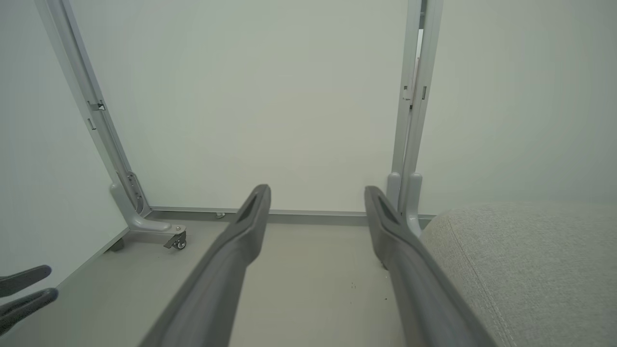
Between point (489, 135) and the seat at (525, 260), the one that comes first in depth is the seat at (525, 260).
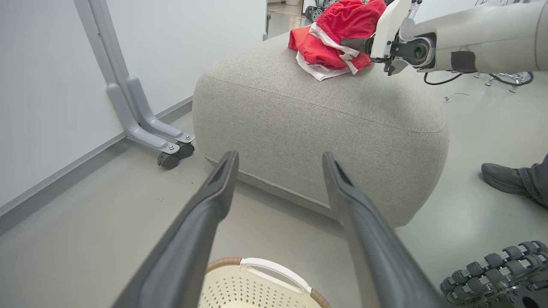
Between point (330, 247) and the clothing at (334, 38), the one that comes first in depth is the clothing at (334, 38).
